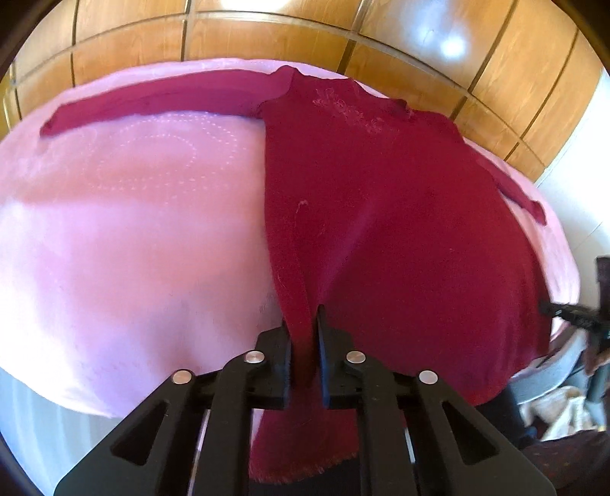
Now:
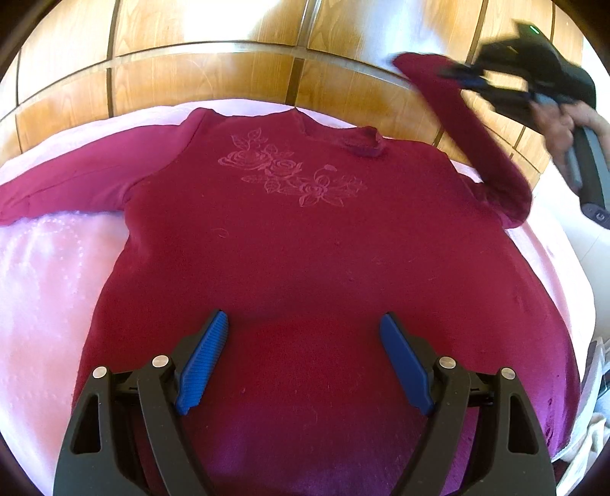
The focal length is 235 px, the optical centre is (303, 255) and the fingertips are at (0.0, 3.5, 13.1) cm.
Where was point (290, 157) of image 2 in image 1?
[355, 108]
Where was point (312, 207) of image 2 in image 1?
[375, 136]
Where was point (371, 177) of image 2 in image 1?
[406, 131]
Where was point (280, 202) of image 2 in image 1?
[359, 130]
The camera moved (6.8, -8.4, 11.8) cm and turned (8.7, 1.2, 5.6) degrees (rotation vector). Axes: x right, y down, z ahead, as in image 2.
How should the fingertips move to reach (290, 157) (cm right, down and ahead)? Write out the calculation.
Match in image 1: (355, 108)
Lens distortion: too large to triangulate
Estimated depth ≈ 21.0 cm
Right of the camera ≈ -1.3 cm
Down from the camera ≈ -9.3 cm
Offset = (right, down, depth) - fingertips = (-1.3, -9.3, 21.0) - (0.0, 3.5, 13.1) = (-1.3, -12.8, 7.9) cm
Between the fingers? no
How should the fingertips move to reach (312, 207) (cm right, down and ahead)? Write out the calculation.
Match in image 1: (375, 136)
Lens distortion: too large to triangulate
Estimated depth ≈ 16.9 cm
Right of the camera = (x - centre x) * depth / focal length = (312 - 303) * 16.9 / 235 = 0.6 cm
Down from the camera = (y - centre y) * depth / focal length = (207 - 255) * 16.9 / 235 = -3.5 cm
Offset = (right, down, depth) - fingertips = (0.6, -3.5, 16.9) - (0.0, 3.5, 13.1) = (0.6, -7.0, 3.8) cm
Between the fingers? no
